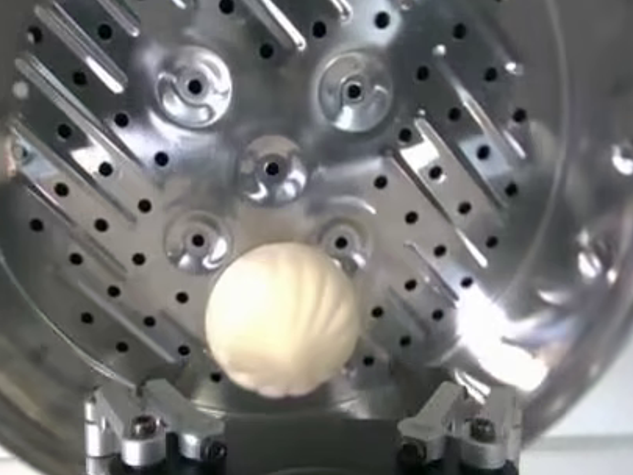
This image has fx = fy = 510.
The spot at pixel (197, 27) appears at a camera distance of 0.22 metres.
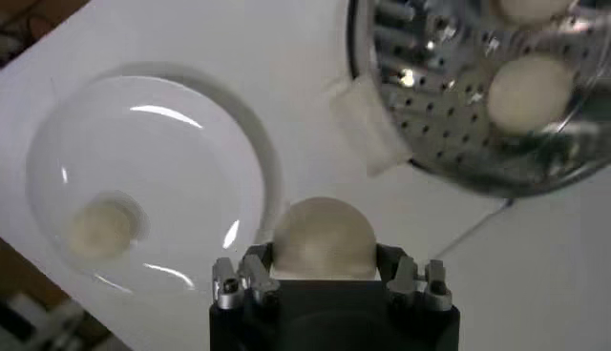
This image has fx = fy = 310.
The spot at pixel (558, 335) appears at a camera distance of 0.62 metres.
